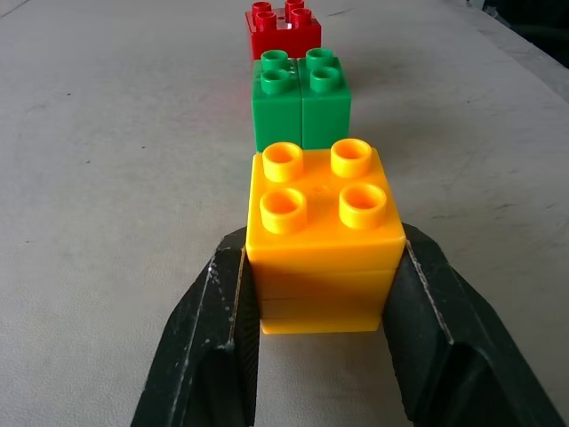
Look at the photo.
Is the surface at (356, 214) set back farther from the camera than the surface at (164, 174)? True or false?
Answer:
False.
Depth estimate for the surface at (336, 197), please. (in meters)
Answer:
About 0.080 m.
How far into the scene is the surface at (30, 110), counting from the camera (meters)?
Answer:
About 0.185 m.
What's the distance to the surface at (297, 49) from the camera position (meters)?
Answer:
About 0.161 m.
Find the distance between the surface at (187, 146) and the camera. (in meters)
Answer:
About 0.157 m.
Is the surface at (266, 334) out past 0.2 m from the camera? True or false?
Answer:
False.
